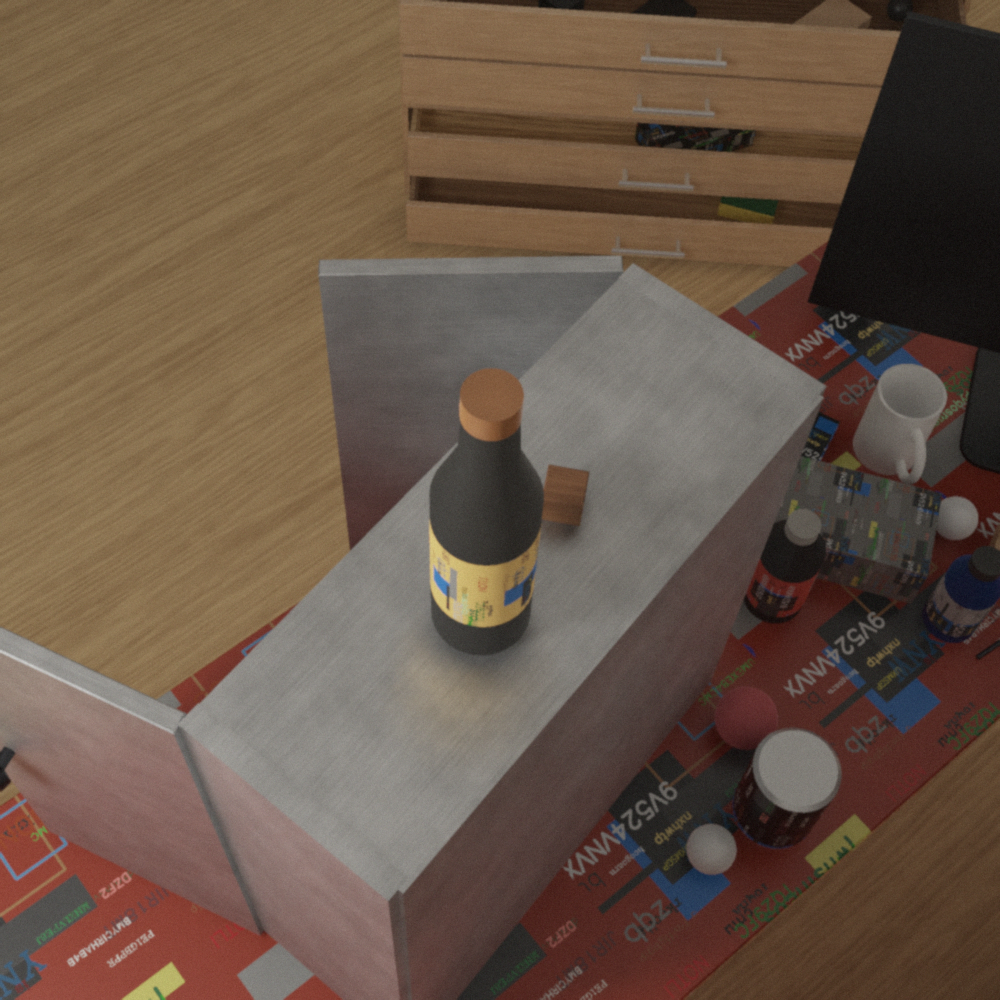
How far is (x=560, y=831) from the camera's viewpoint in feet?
3.808

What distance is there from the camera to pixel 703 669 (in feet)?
4.253

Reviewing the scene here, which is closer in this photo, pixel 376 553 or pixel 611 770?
pixel 376 553

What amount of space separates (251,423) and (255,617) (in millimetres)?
352

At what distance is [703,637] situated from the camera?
117.9cm

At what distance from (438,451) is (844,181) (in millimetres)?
1511

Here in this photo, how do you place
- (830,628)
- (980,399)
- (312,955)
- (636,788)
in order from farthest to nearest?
1. (980,399)
2. (830,628)
3. (636,788)
4. (312,955)

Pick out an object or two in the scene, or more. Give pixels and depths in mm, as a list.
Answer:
- ball [745,717]: 1316 mm
- bottle [485,522]: 749 mm

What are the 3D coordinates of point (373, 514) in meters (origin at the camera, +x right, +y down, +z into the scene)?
(-0.111, 0.013, 1.308)

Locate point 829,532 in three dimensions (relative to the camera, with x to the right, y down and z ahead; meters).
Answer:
(0.312, 0.031, 1.405)

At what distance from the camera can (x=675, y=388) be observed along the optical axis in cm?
97.9

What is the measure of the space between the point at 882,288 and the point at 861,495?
20.7 cm

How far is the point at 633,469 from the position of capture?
0.947 meters

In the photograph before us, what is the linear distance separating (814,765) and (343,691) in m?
0.525

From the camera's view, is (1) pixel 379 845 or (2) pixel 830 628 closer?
(1) pixel 379 845

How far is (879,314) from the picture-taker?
4.886 feet

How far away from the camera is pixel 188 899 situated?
126.7 centimetres

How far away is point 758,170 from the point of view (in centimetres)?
249.1
